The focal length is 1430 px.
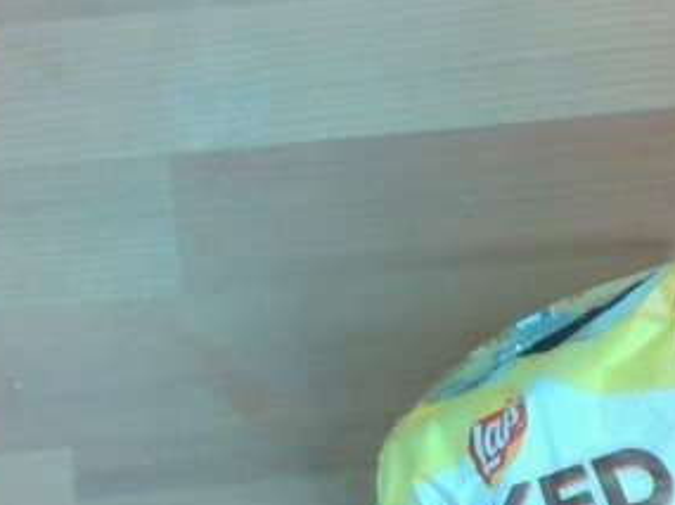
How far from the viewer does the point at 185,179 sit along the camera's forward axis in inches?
17.10

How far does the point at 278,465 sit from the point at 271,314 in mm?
46

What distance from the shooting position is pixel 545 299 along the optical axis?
43.6 cm

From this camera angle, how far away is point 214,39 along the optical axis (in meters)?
0.44

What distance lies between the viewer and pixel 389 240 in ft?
1.43

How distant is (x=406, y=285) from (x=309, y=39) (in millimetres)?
81

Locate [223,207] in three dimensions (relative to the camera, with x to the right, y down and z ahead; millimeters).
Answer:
(-35, -14, 434)

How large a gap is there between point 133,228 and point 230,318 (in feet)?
0.13

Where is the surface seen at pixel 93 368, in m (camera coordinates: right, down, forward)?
(-0.074, 0.035, 0.433)

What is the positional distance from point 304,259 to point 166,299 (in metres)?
0.04

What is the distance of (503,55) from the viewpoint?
438mm

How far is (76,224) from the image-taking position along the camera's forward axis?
433mm

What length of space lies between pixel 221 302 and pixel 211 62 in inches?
2.88

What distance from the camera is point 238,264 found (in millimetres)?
434

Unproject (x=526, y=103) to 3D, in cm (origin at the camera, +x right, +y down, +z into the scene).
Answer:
(5.8, -4.5, 43.8)

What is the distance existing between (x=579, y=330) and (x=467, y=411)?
1.80 inches

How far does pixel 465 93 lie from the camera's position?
0.44 metres

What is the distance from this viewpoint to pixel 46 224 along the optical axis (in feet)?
1.42
